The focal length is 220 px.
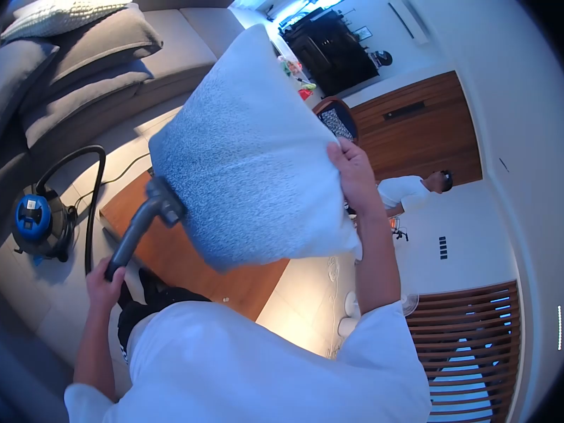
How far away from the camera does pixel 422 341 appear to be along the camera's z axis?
2.267 m

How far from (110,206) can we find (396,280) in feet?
3.334

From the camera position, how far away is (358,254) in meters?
0.362

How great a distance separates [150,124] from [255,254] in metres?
1.452

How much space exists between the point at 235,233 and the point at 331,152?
0.218 m

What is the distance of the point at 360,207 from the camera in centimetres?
34.0

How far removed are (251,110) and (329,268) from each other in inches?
98.98

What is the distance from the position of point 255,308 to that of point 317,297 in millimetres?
1291

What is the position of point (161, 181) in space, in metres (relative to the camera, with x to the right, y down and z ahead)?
(-0.250, -0.064, 0.401)

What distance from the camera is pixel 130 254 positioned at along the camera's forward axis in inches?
13.74

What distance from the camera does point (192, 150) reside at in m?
0.365

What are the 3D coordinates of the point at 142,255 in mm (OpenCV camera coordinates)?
(-590, 183, 766)

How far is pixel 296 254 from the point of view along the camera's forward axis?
0.366 metres

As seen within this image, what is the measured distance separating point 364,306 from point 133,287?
3.974 feet

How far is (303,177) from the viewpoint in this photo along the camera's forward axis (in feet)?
1.114

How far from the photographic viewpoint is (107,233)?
0.943 meters

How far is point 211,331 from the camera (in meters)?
0.279

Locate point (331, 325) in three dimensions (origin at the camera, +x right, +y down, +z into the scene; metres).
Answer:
(0.625, 1.377, 2.332)
